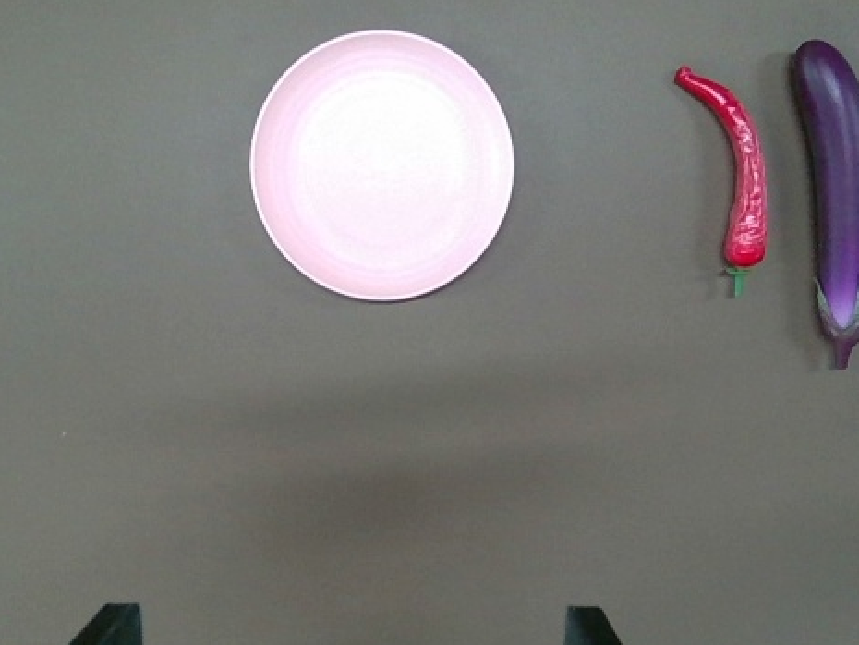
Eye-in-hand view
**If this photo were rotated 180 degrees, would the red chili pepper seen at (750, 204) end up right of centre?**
No

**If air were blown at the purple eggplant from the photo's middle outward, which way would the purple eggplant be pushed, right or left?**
Right

